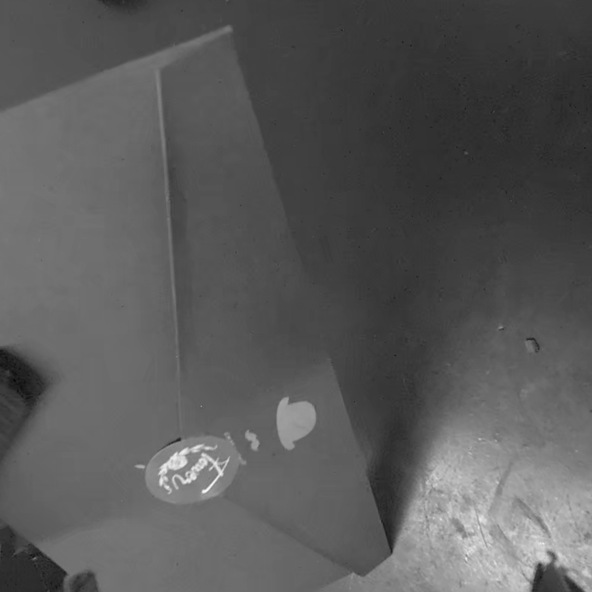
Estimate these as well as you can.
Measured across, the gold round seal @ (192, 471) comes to 33 millimeters.
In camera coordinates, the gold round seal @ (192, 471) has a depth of 177 millimeters.
